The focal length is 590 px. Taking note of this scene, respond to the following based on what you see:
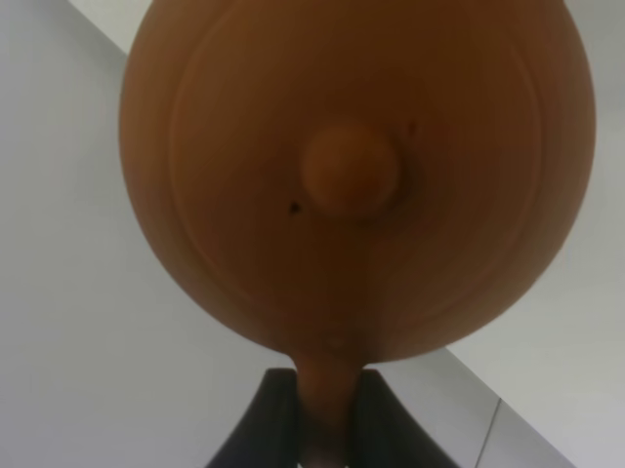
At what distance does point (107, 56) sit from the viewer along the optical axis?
22.1 cm

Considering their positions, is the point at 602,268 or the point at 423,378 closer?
the point at 602,268

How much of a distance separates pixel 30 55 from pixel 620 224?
0.696 feet

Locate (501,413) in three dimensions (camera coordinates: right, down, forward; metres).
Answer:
(0.091, 0.088, 0.287)

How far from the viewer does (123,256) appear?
0.759 ft

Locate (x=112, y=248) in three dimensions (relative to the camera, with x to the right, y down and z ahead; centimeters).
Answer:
(-7.6, 0.7, 23.0)

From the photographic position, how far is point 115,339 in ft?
0.77

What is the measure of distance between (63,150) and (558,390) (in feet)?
0.70

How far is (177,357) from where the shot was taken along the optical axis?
0.24m

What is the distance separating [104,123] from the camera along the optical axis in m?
0.22

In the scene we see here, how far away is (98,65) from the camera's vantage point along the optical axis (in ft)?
0.73

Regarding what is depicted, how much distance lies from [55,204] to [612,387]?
22.1cm

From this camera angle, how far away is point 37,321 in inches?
9.02

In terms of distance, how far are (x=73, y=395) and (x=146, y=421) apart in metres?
0.03

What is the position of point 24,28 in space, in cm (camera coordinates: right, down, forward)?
(-10.6, -7.5, 22.2)

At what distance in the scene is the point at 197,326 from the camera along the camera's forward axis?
243mm

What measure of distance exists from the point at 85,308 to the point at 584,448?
21.3 cm

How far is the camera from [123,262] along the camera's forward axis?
0.760 feet

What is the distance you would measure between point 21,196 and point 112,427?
97 mm
